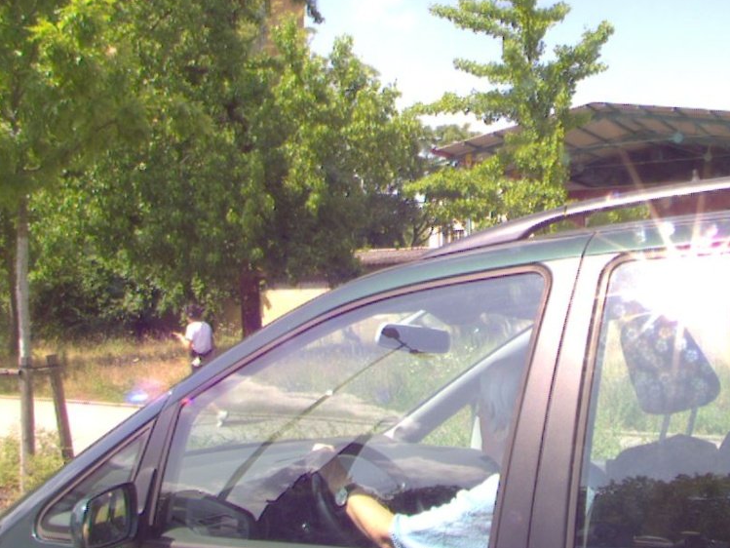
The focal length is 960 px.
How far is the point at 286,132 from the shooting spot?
791 inches

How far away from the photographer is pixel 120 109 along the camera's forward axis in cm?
854

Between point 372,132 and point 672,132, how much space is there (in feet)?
108

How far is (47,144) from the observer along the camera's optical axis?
320 inches

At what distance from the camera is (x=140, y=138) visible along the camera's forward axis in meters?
8.73

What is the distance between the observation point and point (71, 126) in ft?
26.1

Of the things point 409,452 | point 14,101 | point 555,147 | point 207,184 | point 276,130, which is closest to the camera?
point 409,452

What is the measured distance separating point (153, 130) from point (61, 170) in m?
0.84

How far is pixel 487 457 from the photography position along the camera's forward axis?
3.36 m

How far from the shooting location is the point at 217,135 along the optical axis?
9.25 metres

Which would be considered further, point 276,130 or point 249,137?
point 276,130

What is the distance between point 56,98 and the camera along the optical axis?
7.48 m

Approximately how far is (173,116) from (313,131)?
8.68 m

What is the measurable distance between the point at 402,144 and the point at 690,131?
31.7 metres

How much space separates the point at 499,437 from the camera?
11.1 feet

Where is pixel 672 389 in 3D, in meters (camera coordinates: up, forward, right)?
(-0.20, 1.68, 0.56)

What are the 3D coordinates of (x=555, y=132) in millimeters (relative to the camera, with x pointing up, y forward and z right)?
(2334, 16399, 3290)

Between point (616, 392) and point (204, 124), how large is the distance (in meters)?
8.00

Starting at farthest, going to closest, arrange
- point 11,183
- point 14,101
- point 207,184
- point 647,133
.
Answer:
point 647,133 → point 207,184 → point 14,101 → point 11,183

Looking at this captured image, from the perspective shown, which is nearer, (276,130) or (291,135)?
(291,135)

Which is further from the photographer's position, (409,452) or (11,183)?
(11,183)

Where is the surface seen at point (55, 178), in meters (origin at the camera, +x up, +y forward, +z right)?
(0.77, 8.47, -2.63)

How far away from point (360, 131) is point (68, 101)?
33.5 ft
